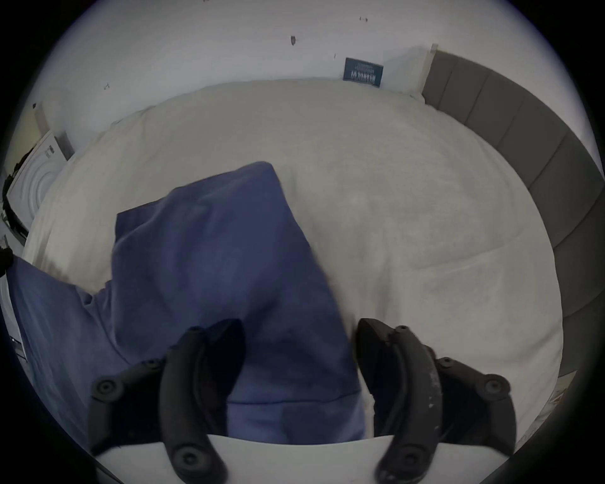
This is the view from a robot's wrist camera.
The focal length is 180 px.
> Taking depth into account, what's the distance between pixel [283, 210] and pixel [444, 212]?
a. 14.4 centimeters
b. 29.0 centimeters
a.
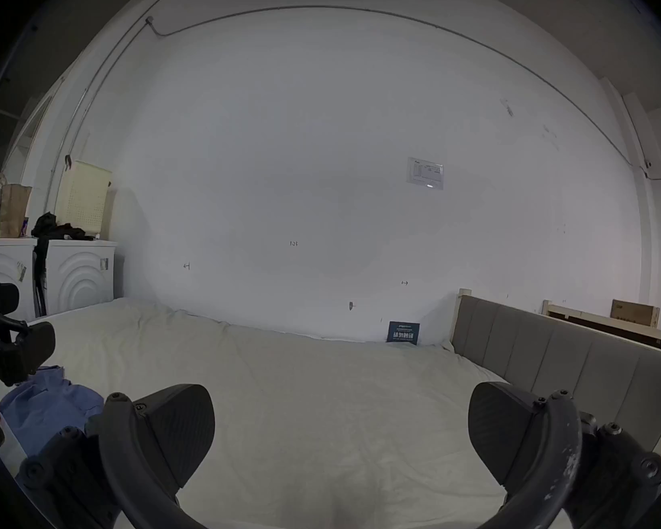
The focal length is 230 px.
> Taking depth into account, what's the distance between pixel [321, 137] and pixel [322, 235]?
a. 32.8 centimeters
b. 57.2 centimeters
b.
